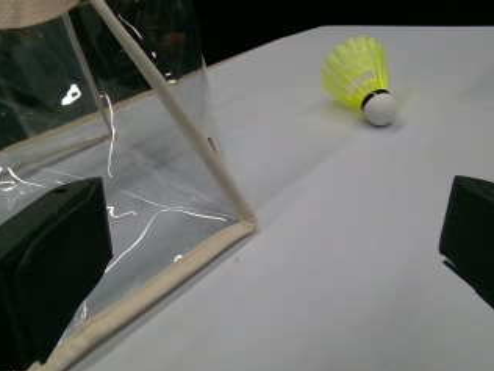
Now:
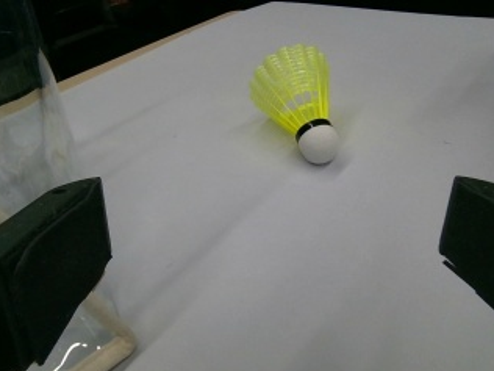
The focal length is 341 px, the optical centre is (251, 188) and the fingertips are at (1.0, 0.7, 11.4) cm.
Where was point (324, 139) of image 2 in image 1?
[385, 103]
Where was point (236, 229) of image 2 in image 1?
[317, 166]
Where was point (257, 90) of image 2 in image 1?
[327, 73]
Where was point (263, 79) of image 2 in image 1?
[333, 64]
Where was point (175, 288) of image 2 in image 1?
[277, 199]
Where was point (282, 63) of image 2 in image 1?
[349, 50]
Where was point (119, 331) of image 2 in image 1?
[245, 215]
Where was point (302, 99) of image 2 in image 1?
[366, 76]
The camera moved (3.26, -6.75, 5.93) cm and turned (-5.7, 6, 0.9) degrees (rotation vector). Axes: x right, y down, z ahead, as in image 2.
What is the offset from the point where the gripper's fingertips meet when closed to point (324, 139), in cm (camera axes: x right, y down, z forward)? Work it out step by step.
In image 1: (385, 103)
Lens distortion: small
Corrected for the turn = (385, 103) rotated by (5.7, -6, -0.9) degrees = (347, 68)
Disparity in y = 68 - 139 = -71 px
Pixels from centre = 68 - 188 = -120 px
Depth = (focal length × move down - pixels from centre × move ahead) / disparity = (341 × (-6.75) - (-120) × 5.93) / (-71) = (-2301.75 - (-711.6)) / (-71) = -1590.15 / (-71) = 22.4 cm
Right of the camera = (x - centre x) × depth / focal length = (324 - 251) × 22.4 / 341 = 4.8 cm
Down from the camera = (y - centre y) × depth / focal length = (139 - 188) × 22.4 / 341 = -3.2 cm
Offset = (right, down, depth) - fingertips = (4.8, -3.2, 22.4) - (1.0, 0.7, 11.4) = (3.8, -3.9, 11.0) cm
Would closing now pinch that exact spot? no
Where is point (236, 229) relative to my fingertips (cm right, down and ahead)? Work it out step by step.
In image 1: (317, 166)
Lens distortion: small
Corrected for the turn = (317, 166) rotated by (5.7, -6, -0.9) degrees = (280, 131)
Disparity in y = 131 - 229 = -98 px
Pixels from centre = 131 - 188 = -57 px
Depth = (focal length × move down - pixels from centre × move ahead) / disparity = (341 × (-6.75) - (-57) × 5.93) / (-98) = (-2301.75 - (-338.01)) / (-98) = -1963.74 / (-98) = 20.0 cm
Right of the camera = (x - centre x) × depth / focal length = (236 - 251) × 20.0 / 341 = -0.9 cm
Down from the camera = (y - centre y) × depth / focal length = (229 - 188) × 20.0 / 341 = 2.4 cm
Offset = (right, down, depth) - fingertips = (-0.9, 2.4, 20.0) - (1.0, 0.7, 11.4) = (-1.9, 1.7, 8.6) cm
Would closing now pinch that exact spot? no
